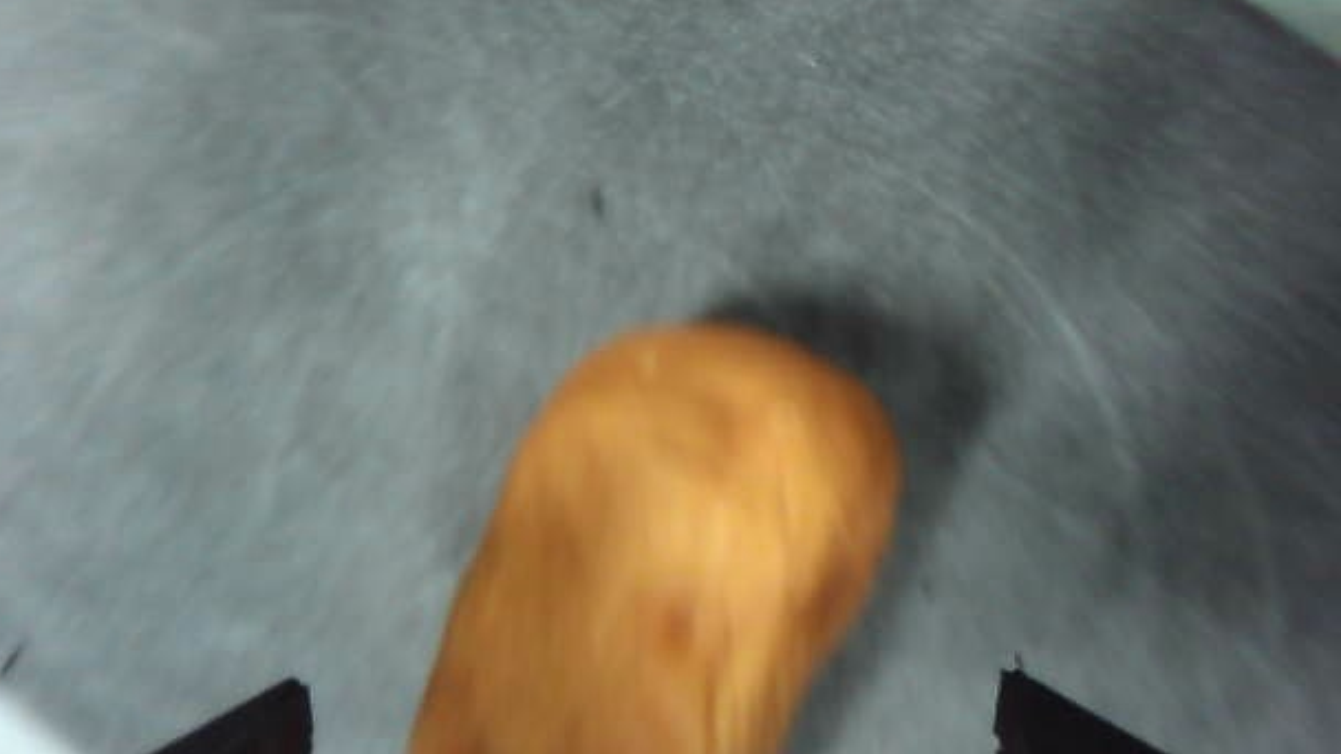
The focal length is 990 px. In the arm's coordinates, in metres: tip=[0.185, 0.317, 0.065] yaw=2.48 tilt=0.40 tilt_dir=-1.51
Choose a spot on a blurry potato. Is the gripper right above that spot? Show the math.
Blurry potato: pixel (658, 638)
Spot straight below the gripper: (661, 709)
Offset right in the picture ~ 0.002 m
Offset up in the picture ~ 0.012 m
Picture right, in the arm's axes = (cos(yaw), sin(yaw)) = (cos(2.48), sin(2.48)) = (-0.789, 0.614)
Picture up, in the arm's axes = (-sin(yaw), cos(yaw)) = (-0.614, -0.789)
Move = offset right * picture right + offset up * picture up = 0.002 * (-0.789, 0.614) + 0.012 * (-0.614, -0.789) = (-0.009, -0.008) m
Target = tip + move = (0.185, 0.317) + (-0.009, -0.008) = (0.176, 0.309) m
Distance to move = sqrt((-0.009)**2 + (-0.008)**2) = 0.012 m
Lined up (within 0.02 m)? 0.012 < 0.02, so yes
